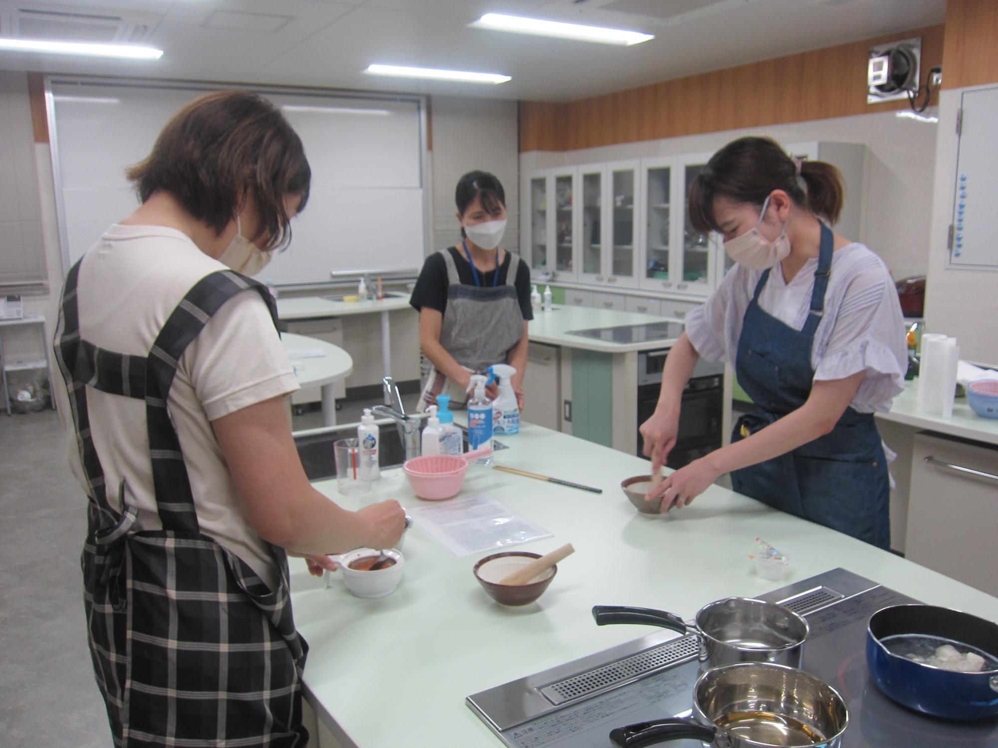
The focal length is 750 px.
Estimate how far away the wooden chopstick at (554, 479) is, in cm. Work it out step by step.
Endpoints: (493, 466), (602, 492)
Actual size: about 27.9 cm
Size in pixels = sqrt((602 - 493)^2 + (492 - 466)^2) = 112 px
Distance from the camera = focal length * actual size / size in pixels = 750 * 27.9 / 112 = 186.8 cm
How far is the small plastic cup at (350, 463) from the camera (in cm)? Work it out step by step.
Endpoints: (350, 438), (355, 494)
Actual size: about 14.1 cm
Size in pixels = sqrt((355 - 350)^2 + (494 - 438)^2) = 56 px
Distance from the camera = focal length * actual size / size in pixels = 750 * 14.1 / 56 = 188.8 cm
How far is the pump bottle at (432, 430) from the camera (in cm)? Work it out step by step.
Endpoints: (431, 405), (431, 456)
Actual size: about 12.9 cm
Size in pixels = 456 - 405 = 51 px
Distance from the camera = focal length * actual size / size in pixels = 750 * 12.9 / 51 = 189.7 cm
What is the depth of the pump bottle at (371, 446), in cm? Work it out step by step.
Endpoints: (370, 409), (371, 479)
Actual size: about 17.1 cm
Size in pixels = sqrt((371 - 370)^2 + (479 - 409)^2) = 70 px
Distance from the camera = focal length * actual size / size in pixels = 750 * 17.1 / 70 = 183.2 cm
